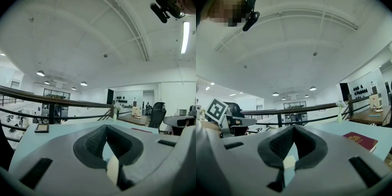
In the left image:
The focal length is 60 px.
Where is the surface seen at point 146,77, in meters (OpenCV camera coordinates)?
(2.228, -0.981, 2.034)

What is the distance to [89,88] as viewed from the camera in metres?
4.772

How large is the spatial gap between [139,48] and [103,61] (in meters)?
1.901

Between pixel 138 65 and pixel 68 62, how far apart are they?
4.034 meters

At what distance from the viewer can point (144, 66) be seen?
6.889ft

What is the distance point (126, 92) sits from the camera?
434.3 centimetres

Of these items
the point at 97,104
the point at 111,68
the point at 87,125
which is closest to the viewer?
the point at 87,125

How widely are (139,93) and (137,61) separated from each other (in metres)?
2.370

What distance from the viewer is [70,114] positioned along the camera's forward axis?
6.174 m

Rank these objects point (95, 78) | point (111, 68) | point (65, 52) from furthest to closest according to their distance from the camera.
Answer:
1. point (95, 78)
2. point (111, 68)
3. point (65, 52)

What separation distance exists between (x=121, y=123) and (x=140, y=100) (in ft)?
12.947

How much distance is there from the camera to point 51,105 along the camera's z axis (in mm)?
574

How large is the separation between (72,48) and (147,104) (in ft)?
20.024

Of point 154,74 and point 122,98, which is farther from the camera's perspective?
point 122,98

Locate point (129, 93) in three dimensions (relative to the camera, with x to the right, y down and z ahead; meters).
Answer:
(2.505, -0.323, 4.208)

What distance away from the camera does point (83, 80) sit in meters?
5.039

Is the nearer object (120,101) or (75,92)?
(120,101)

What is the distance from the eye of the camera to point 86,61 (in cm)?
300.8

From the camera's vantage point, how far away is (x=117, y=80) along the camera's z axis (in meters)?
3.138

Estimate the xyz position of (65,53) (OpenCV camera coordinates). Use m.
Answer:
(-1.740, -2.283, 2.365)

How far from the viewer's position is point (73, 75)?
4509 millimetres

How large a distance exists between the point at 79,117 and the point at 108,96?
3916 millimetres

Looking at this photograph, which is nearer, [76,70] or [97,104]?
[97,104]
